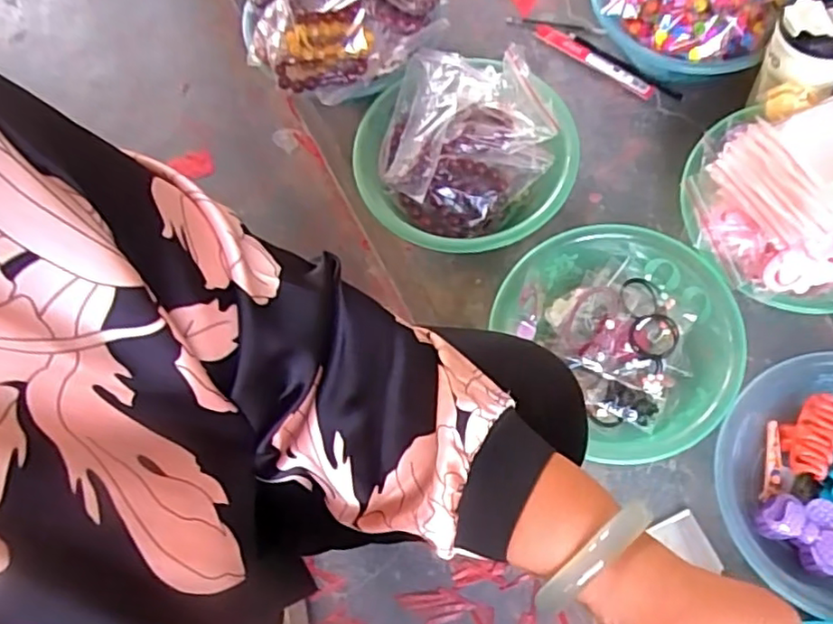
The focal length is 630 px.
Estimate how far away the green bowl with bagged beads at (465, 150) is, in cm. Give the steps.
Edges: (351, 154), (579, 154)
True size: about 25.2 cm
Apparent size = 579 - 351 = 228 px
Distance from the camera = focal length * true size / apparent size = 630 * 25.2 / 228 = 69.6 cm
